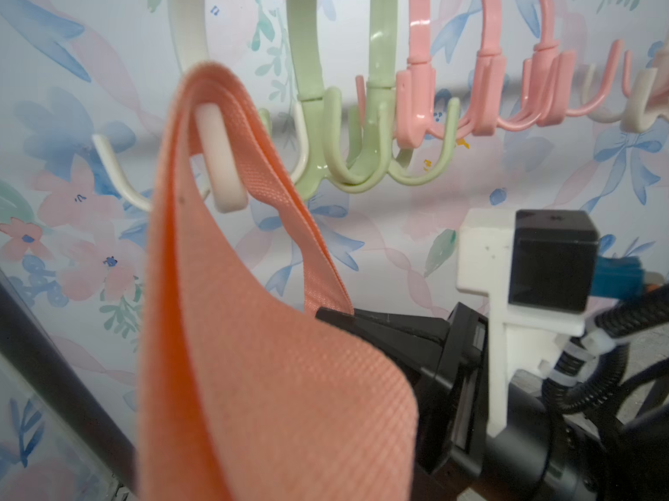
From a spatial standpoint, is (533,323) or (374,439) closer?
(374,439)

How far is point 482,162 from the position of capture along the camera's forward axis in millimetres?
438

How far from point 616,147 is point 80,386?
937mm

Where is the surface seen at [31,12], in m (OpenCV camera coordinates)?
(-0.292, -0.217, 0.301)

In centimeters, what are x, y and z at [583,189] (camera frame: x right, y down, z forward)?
(43.5, -10.0, 48.4)

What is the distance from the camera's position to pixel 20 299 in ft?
1.325

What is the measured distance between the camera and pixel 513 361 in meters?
0.123

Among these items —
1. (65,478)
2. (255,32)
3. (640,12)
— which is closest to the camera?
(255,32)

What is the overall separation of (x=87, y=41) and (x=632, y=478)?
523mm

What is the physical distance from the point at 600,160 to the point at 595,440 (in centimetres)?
50.8

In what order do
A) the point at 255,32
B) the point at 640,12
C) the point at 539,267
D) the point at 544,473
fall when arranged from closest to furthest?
1. the point at 539,267
2. the point at 544,473
3. the point at 255,32
4. the point at 640,12

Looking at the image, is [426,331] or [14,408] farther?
[14,408]

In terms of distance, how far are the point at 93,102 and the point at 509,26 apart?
509 millimetres

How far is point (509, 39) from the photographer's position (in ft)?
1.232

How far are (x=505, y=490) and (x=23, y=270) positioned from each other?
1.807 feet

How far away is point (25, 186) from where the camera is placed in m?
0.356

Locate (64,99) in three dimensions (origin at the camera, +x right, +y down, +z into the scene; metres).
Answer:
(-0.289, -0.153, 0.330)

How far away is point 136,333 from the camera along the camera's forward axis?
0.459 meters

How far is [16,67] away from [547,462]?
53.4 cm

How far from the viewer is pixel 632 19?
383 mm

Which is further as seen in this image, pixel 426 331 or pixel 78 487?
pixel 78 487

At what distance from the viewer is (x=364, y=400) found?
0.065 m

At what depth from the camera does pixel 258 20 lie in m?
0.332
